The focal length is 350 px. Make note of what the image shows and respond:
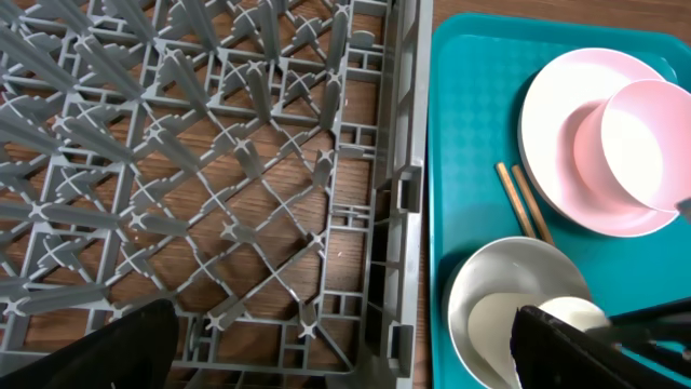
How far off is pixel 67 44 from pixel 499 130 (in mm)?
388

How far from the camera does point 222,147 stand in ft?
0.95

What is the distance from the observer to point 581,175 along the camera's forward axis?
32.9 centimetres

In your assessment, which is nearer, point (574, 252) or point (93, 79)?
point (93, 79)

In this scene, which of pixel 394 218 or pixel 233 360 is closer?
pixel 394 218

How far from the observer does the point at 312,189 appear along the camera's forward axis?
0.979 ft

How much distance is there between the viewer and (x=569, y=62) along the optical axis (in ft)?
1.12

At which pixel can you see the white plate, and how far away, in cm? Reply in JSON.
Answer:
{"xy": [561, 162], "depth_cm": 33.4}

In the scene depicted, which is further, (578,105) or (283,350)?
(578,105)

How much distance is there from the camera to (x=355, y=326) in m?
0.28

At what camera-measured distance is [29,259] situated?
258 millimetres

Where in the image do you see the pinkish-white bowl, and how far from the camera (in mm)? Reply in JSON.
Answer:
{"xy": [648, 141], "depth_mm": 351}

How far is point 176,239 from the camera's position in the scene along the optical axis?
28.3 cm

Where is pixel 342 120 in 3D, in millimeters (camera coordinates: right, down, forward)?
(-3, -68, 319)

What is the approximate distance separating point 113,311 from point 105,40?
22.4 cm

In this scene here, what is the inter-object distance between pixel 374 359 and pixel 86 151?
27.2 centimetres

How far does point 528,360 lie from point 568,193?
0.29 meters

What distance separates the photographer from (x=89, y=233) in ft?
0.88

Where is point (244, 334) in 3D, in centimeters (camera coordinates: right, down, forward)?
(-8.0, 10.9, 27.6)
